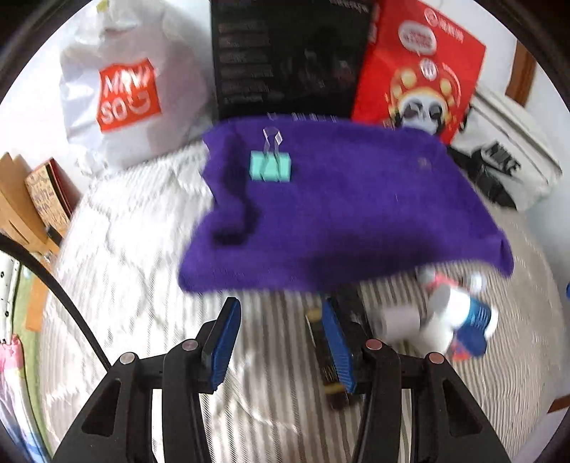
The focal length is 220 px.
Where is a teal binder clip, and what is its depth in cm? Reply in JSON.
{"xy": [268, 166], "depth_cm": 22.4}
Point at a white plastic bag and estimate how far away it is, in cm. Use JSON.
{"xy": [133, 89], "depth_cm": 14.6}
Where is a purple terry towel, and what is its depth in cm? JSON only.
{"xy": [373, 201], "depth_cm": 22.2}
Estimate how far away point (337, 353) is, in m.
0.082
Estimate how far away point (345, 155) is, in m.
0.265
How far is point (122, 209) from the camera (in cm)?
21.3
